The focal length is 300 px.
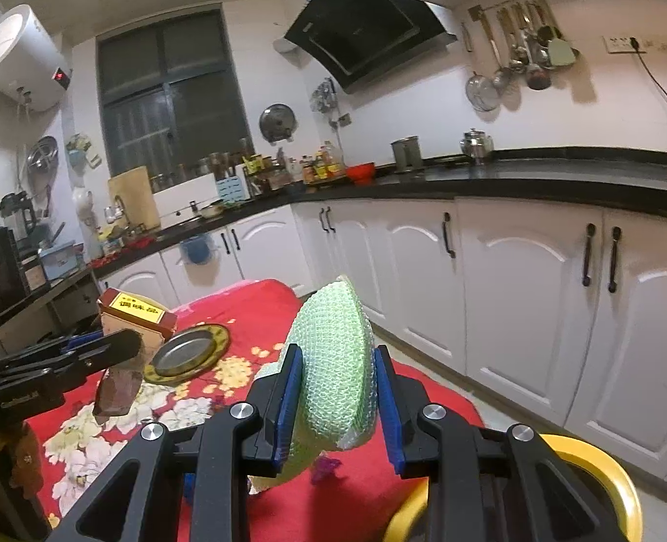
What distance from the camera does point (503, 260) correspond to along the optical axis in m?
0.632

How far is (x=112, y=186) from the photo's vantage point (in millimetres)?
1651

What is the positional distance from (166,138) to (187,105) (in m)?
0.324

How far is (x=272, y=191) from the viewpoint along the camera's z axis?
6.959 feet

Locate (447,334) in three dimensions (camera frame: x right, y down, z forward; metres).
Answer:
(0.379, 0.209, 0.928)

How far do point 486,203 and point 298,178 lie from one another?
1801 millimetres

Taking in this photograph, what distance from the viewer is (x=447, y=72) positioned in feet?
3.489

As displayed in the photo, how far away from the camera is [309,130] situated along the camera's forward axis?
88.56 inches

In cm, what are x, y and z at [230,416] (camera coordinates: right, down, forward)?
(-2.9, 4.1, 7.4)

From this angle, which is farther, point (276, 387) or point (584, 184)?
point (584, 184)

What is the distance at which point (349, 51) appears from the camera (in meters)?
1.338

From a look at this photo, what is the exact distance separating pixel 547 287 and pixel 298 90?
7.728 feet

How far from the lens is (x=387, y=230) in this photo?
40.66 inches

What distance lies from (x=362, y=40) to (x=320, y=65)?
831 mm

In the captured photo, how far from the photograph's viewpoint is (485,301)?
0.729 metres

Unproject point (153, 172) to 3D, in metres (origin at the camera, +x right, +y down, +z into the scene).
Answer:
(-1.396, -0.773, 1.931)

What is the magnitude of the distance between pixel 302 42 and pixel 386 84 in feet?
1.928

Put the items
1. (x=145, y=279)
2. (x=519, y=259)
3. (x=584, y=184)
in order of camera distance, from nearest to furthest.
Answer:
(x=584, y=184) → (x=519, y=259) → (x=145, y=279)

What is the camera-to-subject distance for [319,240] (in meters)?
1.610

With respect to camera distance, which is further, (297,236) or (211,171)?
(211,171)

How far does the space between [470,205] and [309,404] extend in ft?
2.259

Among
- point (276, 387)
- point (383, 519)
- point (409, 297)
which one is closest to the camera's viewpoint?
point (276, 387)
